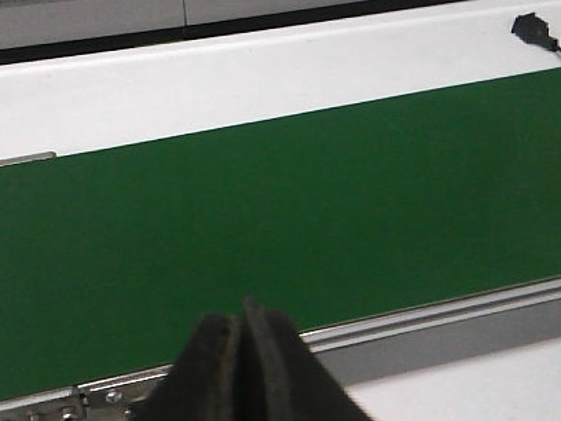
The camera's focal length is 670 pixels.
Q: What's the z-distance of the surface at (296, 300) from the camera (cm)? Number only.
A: 34.3
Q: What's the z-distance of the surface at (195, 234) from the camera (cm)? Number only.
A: 36.7
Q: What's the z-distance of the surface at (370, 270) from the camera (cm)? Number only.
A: 35.6
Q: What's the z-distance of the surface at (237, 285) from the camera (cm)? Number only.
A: 34.7
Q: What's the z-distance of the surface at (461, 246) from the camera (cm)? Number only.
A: 36.8
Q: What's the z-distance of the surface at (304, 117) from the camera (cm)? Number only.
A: 42.6
